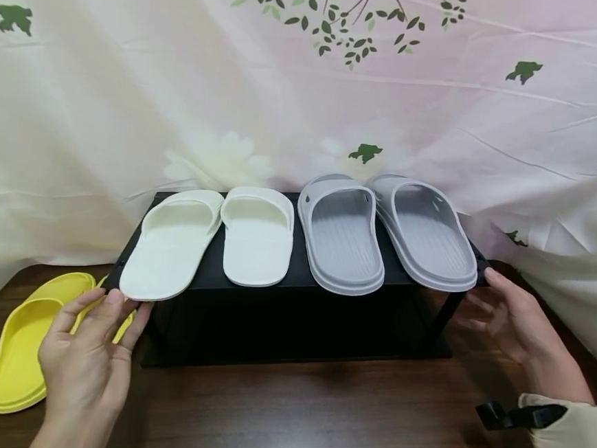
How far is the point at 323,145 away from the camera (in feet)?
1.607

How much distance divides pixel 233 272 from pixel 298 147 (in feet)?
0.800

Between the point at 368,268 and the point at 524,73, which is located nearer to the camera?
the point at 368,268

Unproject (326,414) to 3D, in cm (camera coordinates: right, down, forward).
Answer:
(3.6, 27.5, 41.0)

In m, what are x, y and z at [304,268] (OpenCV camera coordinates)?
(0.007, 0.059, 0.381)

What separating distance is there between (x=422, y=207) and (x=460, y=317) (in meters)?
0.190

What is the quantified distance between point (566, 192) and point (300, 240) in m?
0.396

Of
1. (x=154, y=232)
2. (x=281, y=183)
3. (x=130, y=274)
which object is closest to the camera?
(x=130, y=274)

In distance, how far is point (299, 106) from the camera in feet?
1.430

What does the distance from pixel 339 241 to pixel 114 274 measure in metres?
0.268

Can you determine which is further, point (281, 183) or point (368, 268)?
point (281, 183)

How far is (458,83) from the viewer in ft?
1.426

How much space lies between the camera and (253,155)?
0.500 metres

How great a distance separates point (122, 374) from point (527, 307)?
0.429 meters

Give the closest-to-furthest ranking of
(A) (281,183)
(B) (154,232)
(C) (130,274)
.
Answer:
(C) (130,274), (B) (154,232), (A) (281,183)

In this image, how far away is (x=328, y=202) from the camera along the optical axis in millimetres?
499

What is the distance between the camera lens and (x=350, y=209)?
0.481m

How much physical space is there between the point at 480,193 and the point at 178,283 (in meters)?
0.468

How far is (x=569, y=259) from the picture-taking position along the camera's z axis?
1.556 ft

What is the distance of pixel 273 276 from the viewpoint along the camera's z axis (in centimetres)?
36.3

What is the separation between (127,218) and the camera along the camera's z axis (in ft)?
1.681

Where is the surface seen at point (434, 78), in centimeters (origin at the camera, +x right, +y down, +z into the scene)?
(18.1, -21.5, 42.4)
